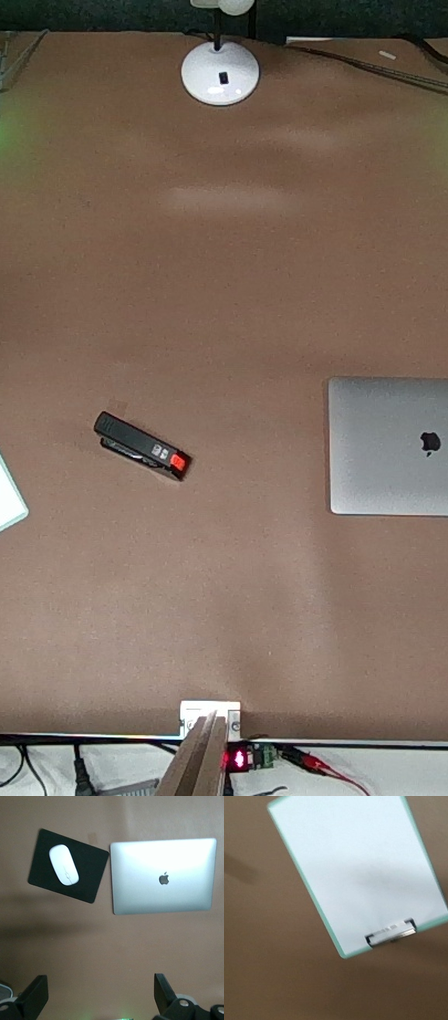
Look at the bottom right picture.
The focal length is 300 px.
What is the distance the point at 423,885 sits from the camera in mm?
507

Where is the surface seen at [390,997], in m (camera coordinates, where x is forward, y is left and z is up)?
(0.574, -0.107, -0.176)

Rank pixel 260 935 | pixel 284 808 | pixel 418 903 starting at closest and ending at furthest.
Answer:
pixel 418 903
pixel 284 808
pixel 260 935

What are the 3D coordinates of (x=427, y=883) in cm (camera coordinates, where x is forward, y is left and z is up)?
(50.5, -15.6, 4.1)

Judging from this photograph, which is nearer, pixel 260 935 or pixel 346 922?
pixel 346 922

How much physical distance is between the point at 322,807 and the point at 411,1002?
1.294 feet

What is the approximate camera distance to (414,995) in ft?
1.83

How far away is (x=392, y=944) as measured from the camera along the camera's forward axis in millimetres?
549

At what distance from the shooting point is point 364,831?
51.7 cm

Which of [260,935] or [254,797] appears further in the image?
[260,935]

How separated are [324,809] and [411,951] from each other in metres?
0.29

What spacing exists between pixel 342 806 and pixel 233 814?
204mm

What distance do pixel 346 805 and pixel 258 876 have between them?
213 millimetres

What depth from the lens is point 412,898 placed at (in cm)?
51.7

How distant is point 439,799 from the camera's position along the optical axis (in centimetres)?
47.3

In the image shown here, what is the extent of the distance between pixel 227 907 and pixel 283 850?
0.17 meters

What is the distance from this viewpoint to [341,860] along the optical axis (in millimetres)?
540

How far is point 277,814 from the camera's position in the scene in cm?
55.6

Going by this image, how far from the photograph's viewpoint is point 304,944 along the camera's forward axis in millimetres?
601

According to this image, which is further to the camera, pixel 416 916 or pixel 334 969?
pixel 334 969

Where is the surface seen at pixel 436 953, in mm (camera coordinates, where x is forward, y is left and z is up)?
(528, -184, -83)

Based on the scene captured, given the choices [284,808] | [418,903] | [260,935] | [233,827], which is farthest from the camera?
[260,935]

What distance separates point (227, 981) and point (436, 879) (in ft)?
1.62
